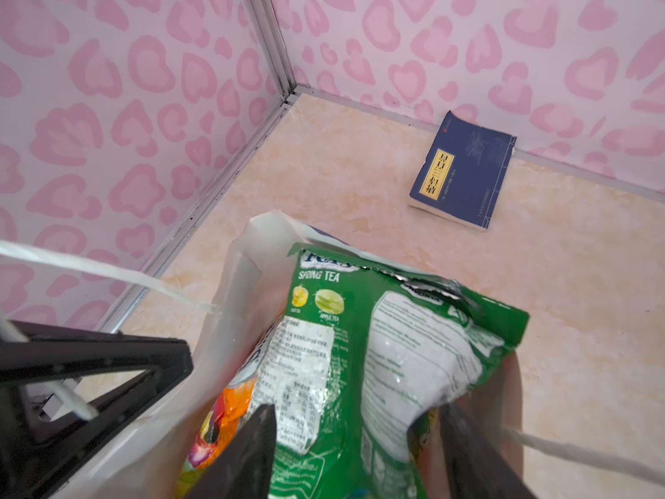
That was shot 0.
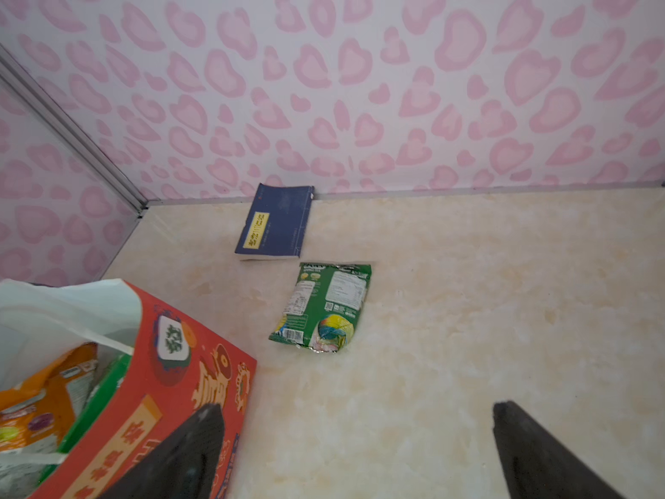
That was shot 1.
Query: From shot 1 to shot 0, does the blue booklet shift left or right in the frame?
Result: right
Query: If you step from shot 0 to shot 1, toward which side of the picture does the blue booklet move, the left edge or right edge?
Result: left edge
